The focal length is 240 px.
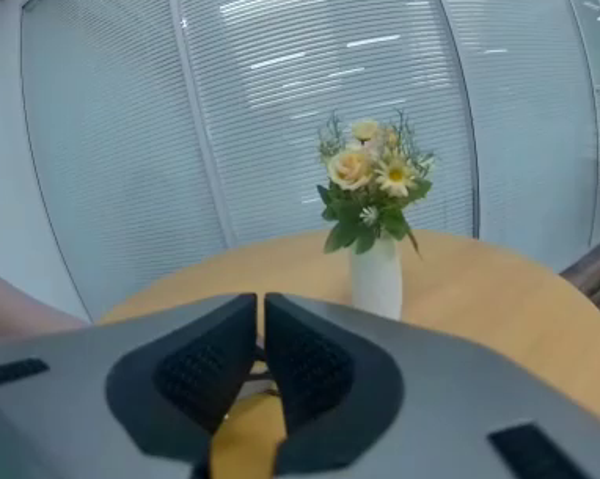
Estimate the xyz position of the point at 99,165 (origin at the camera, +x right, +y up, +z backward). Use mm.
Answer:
(-906, 291, -809)

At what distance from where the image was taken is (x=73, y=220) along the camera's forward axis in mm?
916

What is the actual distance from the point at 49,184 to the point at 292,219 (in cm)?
131.0

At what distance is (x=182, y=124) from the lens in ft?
2.51

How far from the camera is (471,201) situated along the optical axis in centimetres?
94.8

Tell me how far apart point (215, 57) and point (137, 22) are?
424mm

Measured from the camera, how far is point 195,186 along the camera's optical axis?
86.9cm

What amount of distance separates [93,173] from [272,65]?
3.128 feet

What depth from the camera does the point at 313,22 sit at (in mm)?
637

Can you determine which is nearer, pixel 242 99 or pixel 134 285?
pixel 242 99

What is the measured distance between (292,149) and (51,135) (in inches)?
49.12

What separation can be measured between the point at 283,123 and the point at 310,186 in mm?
258

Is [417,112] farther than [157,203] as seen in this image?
No

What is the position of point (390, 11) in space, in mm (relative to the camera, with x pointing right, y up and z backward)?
(389, 816, -623)

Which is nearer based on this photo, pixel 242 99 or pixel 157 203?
pixel 242 99

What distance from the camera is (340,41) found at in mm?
672

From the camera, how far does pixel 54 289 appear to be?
3.146 feet

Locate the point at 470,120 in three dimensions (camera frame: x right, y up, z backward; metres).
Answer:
(0.715, 0.433, -0.802)

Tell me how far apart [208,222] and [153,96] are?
57.4 centimetres

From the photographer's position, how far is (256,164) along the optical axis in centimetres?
84.7

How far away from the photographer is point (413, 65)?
71.3cm
